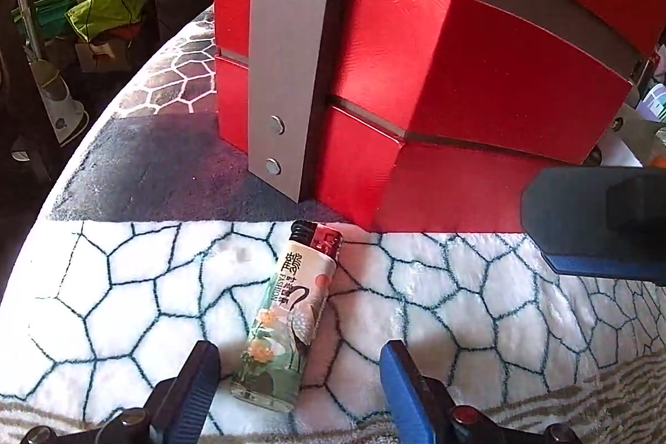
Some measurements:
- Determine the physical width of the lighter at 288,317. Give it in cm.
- approximately 2.2 cm
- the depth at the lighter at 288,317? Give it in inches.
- approximately 4.9 in
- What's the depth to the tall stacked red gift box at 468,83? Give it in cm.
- approximately 9.6 cm
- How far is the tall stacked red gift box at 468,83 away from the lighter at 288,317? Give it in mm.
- approximately 106 mm
